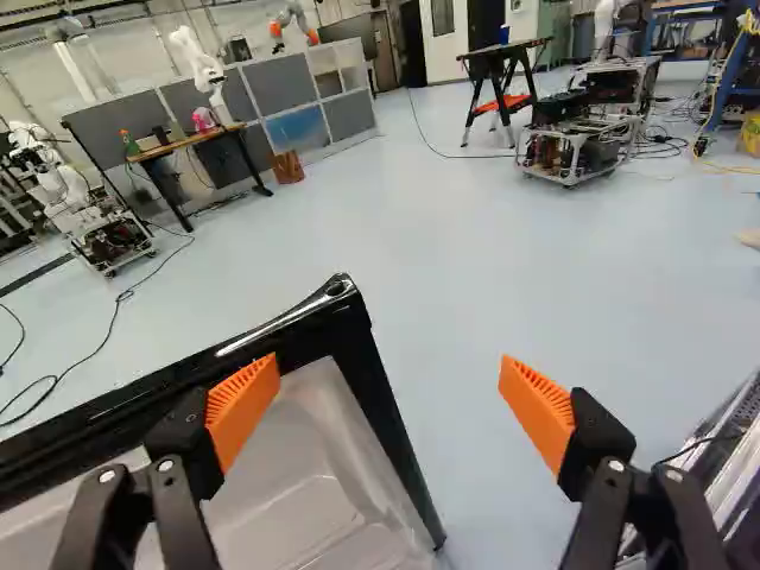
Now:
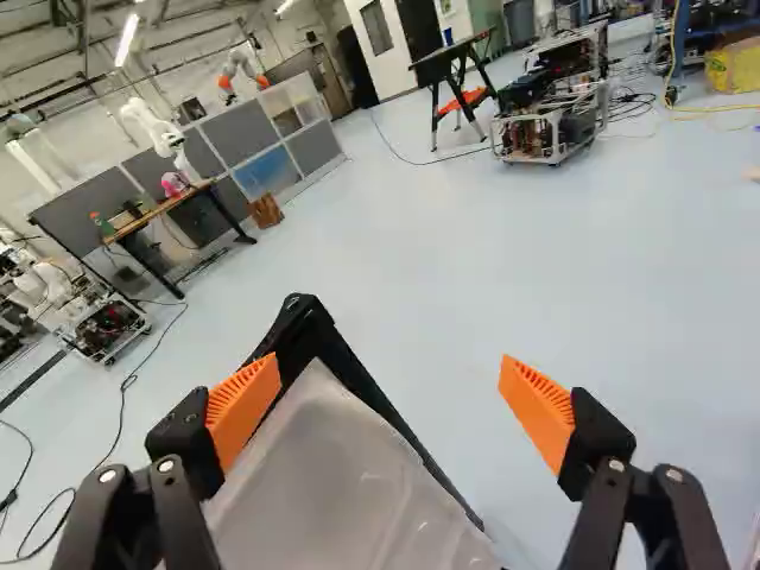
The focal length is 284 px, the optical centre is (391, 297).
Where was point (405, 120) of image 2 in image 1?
[443, 109]
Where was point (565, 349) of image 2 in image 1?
[516, 352]
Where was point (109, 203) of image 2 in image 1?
[140, 124]
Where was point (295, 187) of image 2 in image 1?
[322, 150]
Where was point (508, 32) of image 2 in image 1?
[572, 45]
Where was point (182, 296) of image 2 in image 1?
[190, 229]
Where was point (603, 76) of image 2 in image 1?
[642, 112]
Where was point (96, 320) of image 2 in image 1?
[106, 232]
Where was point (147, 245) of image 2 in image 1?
[168, 173]
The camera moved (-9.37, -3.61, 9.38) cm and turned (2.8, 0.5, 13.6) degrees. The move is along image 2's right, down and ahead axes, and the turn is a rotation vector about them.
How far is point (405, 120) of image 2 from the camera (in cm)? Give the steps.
Same point in image 1: (443, 109)
Lens distortion: small
Without the rotation = (443, 109) rotated by (-2.8, -0.5, -13.6) degrees = (396, 122)
Parallax in x = 396 − 405 = -9 px, too small to triangulate
Depth by eye ≈ 494.4 cm
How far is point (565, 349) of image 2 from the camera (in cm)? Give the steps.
Same point in image 1: (516, 352)
Lens distortion: small
Without the rotation = (516, 352) rotated by (-2.8, -0.5, -13.6) degrees = (525, 335)
Parallax in x = 525 − 565 = -40 px
Pixels from centre = 525 − 391 = 134 px
Depth = (focal length × move right − pixels from centre × move ahead) / parallax = (284 × (-9.37) − 134 × 9.38) / (-40) = (-2661.08 − 1256.92) / (-40) = -3918 / (-40) = 98.0 cm
